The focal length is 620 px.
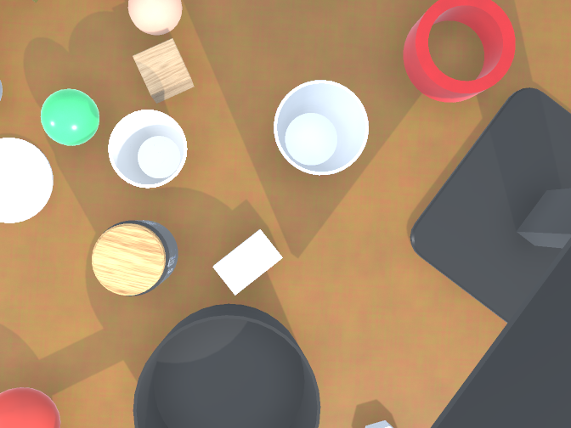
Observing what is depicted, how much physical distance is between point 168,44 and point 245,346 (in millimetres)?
320

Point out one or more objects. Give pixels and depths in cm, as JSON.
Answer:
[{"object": "block", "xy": [163, 70], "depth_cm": 61.4}, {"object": "ball", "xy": [70, 117], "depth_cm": 59.6}, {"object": "coaster", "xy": [9, 180], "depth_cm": 64.2}]

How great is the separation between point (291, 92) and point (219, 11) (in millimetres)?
153

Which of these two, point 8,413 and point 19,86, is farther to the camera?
point 19,86

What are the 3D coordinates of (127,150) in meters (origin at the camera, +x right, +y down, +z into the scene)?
(-0.158, -0.063, 0.616)

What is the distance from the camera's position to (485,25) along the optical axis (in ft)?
2.150

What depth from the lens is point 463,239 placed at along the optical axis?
669mm

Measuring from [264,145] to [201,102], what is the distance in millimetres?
81

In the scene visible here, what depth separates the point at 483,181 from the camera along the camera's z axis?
2.200ft

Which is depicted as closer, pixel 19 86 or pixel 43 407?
pixel 43 407

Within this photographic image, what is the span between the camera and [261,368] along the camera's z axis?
0.658 meters

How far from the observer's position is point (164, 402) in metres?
0.651

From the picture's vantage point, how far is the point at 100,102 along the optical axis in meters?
0.653

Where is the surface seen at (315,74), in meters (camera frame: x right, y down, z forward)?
(0.032, -0.149, 0.669)

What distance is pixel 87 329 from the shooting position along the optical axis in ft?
2.132

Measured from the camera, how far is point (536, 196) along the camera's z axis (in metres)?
0.674
